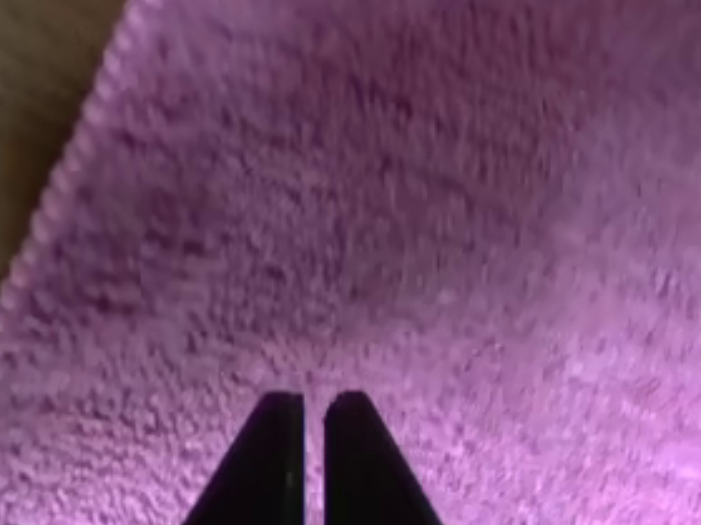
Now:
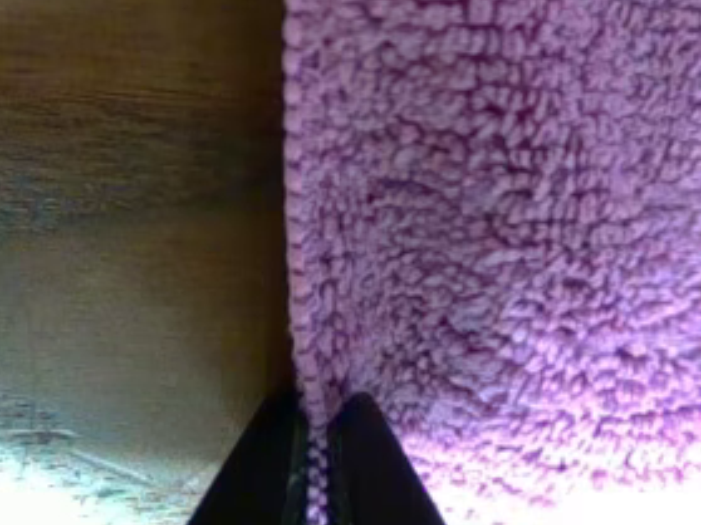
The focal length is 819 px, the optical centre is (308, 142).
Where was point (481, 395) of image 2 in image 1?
out of view
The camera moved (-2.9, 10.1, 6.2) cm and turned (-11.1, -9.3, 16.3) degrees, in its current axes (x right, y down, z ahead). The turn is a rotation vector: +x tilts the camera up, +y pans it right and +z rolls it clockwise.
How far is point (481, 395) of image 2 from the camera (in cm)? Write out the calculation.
Same point in image 1: out of view, so can't triangulate
Estimated depth ≈ 9.4 cm
